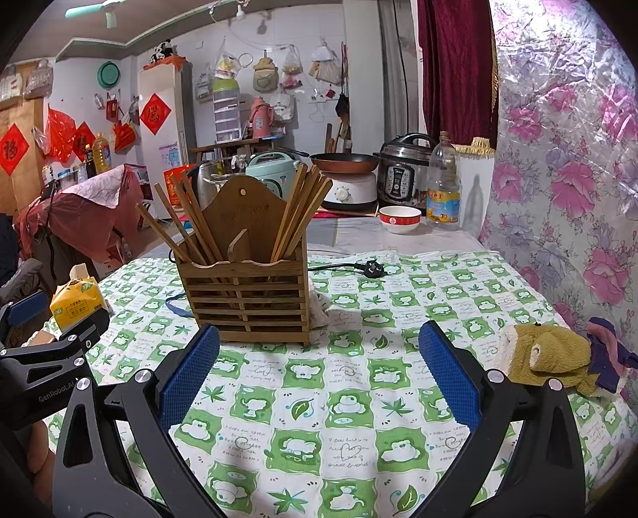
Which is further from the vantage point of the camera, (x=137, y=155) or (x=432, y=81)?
(x=137, y=155)

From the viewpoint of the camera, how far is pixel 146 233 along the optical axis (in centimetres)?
209.6

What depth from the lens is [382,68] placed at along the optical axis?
1665 millimetres

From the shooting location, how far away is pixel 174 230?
6.763ft

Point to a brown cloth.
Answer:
(550,357)

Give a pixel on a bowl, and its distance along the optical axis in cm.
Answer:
(400, 219), 61.7 cm

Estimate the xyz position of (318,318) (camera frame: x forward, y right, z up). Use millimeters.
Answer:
(328, -2, -86)

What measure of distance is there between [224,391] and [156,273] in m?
0.394

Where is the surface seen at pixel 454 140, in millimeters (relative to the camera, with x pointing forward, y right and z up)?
(750, 510, 433)

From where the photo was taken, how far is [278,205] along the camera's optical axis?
0.903 ft

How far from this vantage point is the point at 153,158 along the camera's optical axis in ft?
6.511

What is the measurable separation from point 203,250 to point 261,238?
0.075m

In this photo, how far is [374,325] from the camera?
1.011ft

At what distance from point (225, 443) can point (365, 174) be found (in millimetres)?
815

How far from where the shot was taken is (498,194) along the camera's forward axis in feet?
1.645

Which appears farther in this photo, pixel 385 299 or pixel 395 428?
pixel 385 299

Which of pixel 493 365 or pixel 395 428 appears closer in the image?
pixel 395 428

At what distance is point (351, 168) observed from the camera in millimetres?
760

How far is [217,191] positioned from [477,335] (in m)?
0.977
